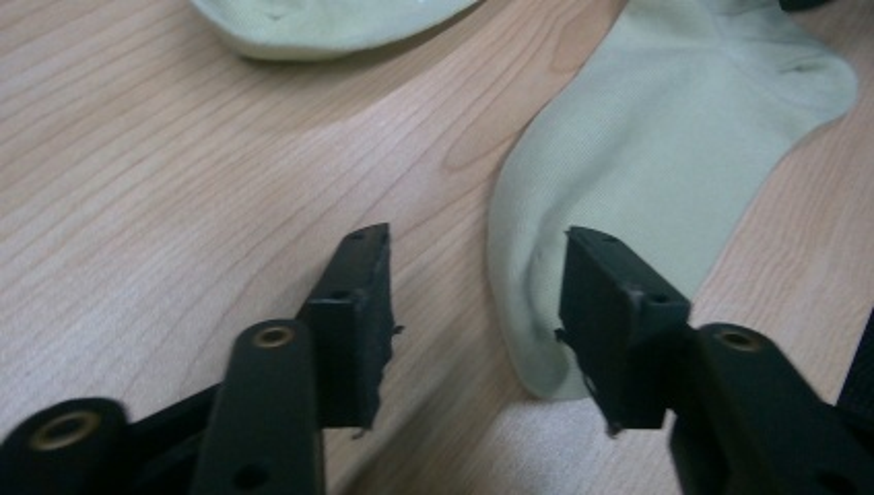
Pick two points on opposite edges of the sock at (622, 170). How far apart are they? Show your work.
True span ≈ 7.0 cm
Edges: (546, 107), (718, 251)
Apparent span = √((718 − 546)² + (251 − 107)²) = 224 px
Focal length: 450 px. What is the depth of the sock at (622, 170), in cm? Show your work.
Depth = focal length × true span ÷ apparent span = 450 × 7.0 ÷ 224 = 14.1 cm
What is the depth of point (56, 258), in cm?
10.5
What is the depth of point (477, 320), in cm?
11.6
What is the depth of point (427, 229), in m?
0.12
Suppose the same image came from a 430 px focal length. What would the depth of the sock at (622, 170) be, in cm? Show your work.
Depth = focal length × true span ÷ apparent span = 430 × 7.0 ÷ 224 = 13.4 cm
